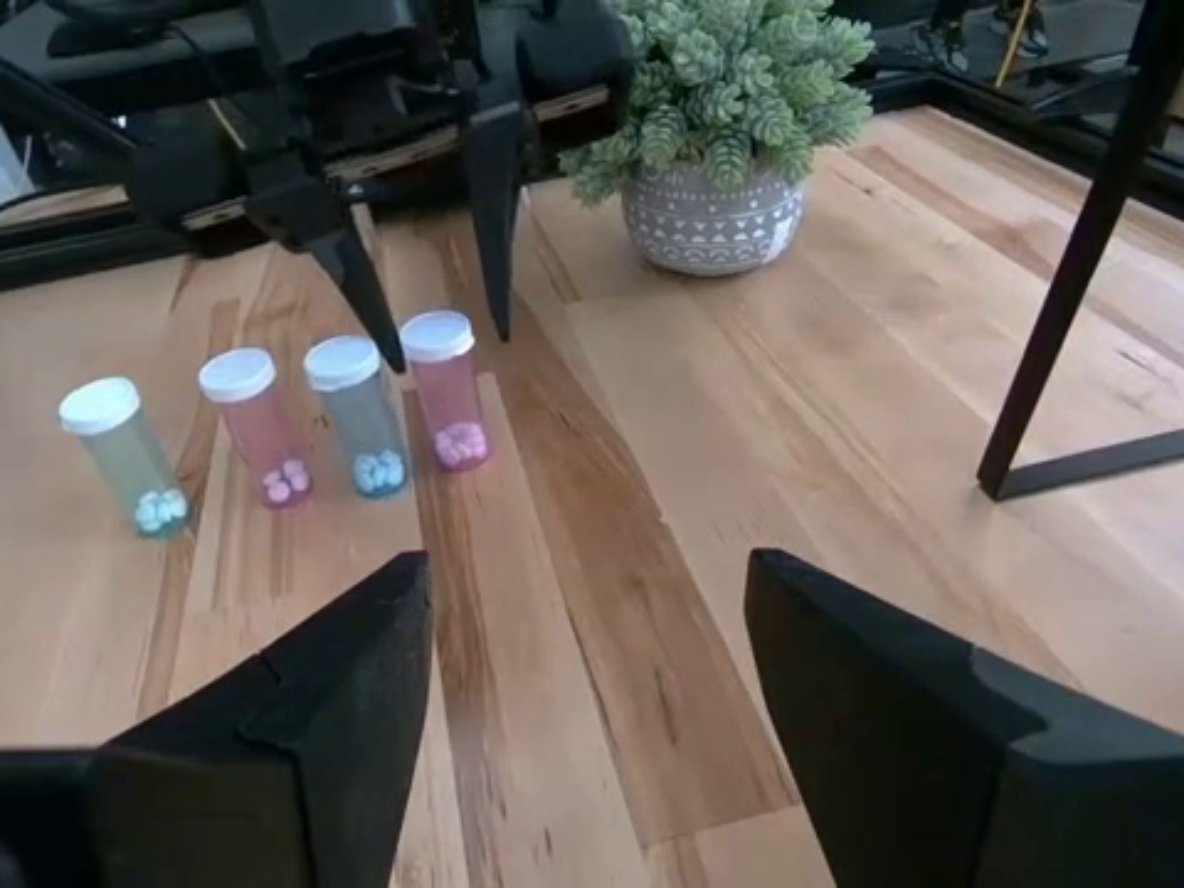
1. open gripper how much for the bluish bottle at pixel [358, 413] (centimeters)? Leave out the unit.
2.4
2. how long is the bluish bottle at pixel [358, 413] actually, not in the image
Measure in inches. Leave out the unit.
2.5
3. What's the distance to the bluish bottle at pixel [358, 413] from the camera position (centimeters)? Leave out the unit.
29.6
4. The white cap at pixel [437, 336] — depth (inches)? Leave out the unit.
11.6
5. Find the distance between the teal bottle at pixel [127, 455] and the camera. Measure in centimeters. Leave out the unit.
29.6
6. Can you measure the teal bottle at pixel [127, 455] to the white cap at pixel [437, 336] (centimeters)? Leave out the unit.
12.3
